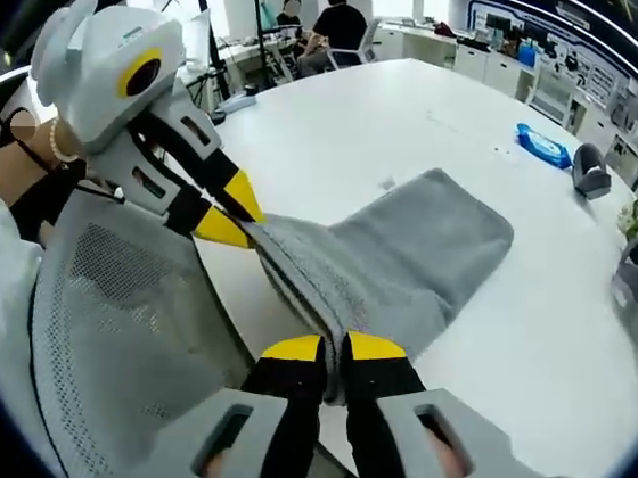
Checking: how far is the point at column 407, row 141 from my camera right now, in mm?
427 millimeters, roughly.
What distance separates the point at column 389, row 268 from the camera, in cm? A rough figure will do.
About 26 centimeters from the camera.
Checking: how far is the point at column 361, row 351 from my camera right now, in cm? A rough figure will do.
It's 9 centimeters away.
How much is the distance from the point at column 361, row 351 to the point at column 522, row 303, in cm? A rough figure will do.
27 centimeters or so.
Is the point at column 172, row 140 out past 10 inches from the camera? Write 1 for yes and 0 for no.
0
